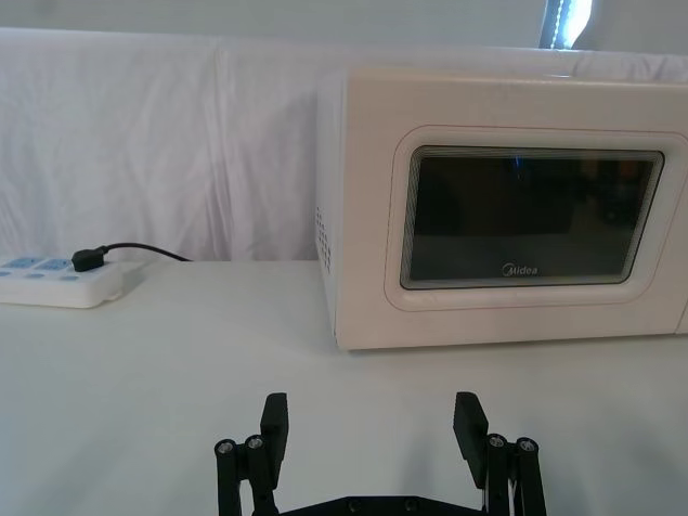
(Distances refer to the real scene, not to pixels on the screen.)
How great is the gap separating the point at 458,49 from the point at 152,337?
55.9 cm

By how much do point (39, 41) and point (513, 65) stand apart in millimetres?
655

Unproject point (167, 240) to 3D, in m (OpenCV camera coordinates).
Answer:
(-0.271, -0.028, 0.661)

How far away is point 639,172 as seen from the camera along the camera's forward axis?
364mm

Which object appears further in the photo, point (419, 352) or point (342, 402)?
point (419, 352)

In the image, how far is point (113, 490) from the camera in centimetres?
26.0

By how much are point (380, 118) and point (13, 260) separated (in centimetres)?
49.0

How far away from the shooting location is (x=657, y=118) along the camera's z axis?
0.341m

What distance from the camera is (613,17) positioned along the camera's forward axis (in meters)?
0.833

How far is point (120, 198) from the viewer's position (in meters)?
0.632

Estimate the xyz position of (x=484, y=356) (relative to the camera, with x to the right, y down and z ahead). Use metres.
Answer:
(0.132, 0.092, 0.402)

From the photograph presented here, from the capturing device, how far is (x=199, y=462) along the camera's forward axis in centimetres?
28.1

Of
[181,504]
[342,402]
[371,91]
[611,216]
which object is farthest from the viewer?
[611,216]

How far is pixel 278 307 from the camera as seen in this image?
48.9 centimetres

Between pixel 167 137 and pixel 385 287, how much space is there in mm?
424

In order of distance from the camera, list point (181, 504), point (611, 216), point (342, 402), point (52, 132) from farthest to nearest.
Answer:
1. point (52, 132)
2. point (611, 216)
3. point (342, 402)
4. point (181, 504)

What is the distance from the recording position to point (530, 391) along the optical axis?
0.355m

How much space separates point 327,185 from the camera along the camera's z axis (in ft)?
1.462

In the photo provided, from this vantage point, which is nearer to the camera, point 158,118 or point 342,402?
point 342,402

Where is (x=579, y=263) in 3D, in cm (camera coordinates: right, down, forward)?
(21.7, 0.5, 39.3)

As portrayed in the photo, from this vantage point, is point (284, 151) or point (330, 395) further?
point (284, 151)

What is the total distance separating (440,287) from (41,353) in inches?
14.47

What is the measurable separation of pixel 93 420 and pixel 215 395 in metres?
0.087
